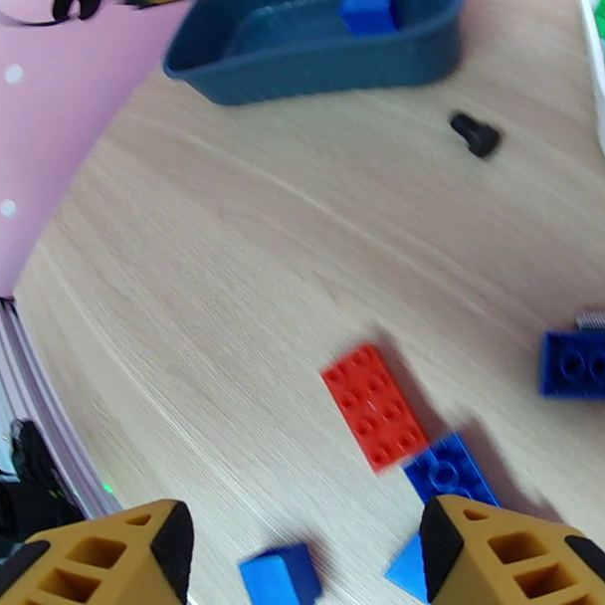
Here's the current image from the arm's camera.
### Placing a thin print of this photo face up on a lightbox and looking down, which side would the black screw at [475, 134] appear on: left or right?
Right.

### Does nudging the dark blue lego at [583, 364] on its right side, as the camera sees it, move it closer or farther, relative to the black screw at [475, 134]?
Closer.

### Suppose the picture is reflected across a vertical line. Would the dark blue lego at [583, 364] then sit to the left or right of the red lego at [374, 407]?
Left.

